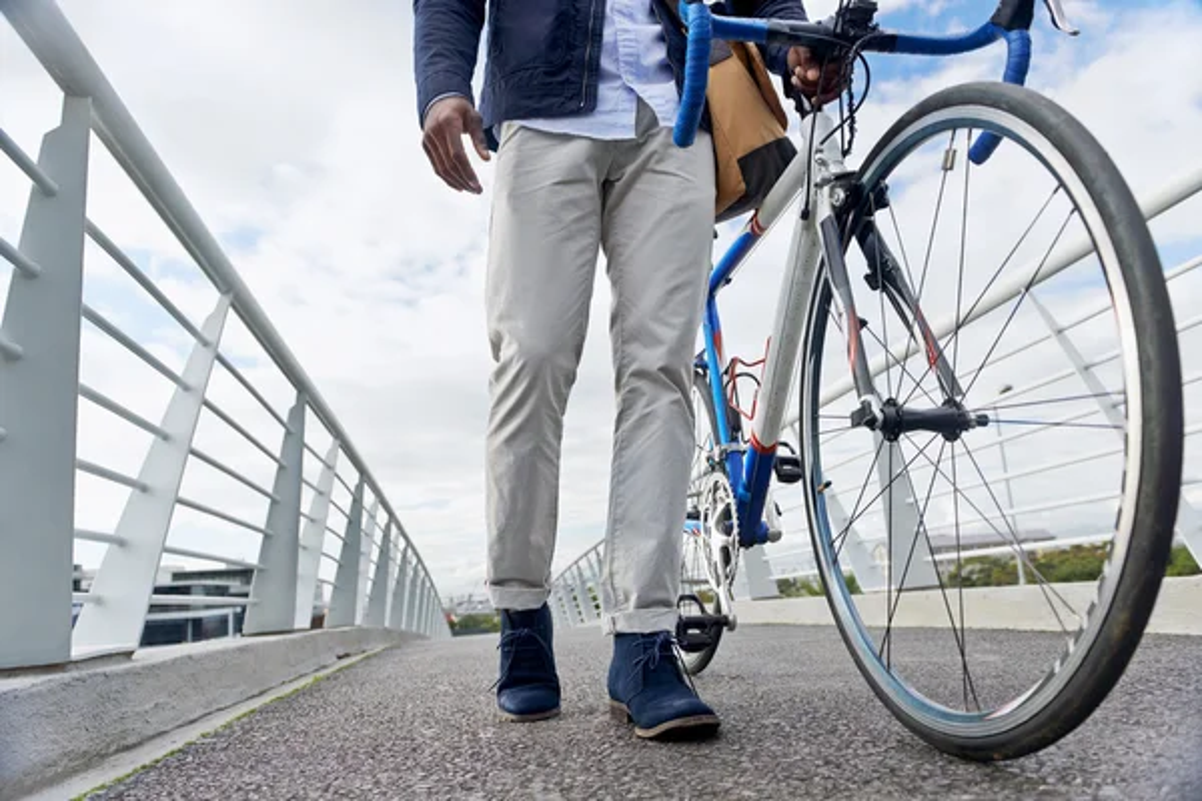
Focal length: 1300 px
Of the navy blue suede shoe at (527,665) and the bicycle tire at (1148,425), the camera is farther from the navy blue suede shoe.
Of the beige chino trousers and the blue handlebar tape at (1010,77), the camera is farther from the beige chino trousers.
The real-world distance between the tan leather bag at (744,129) and the bicycle tire at (1148,425) is approximately 3 ft.
From the viewpoint of this photo, the tan leather bag is 7 ft away.
The picture puts pixel (99,593) at a depth of 7 ft.
The distance from the blue handlebar tape at (1010,77) to pixel (99,593) is 5 ft.
Taking depth into account, the navy blue suede shoe at (527,665) and pixel (628,77) are 3 ft apart.
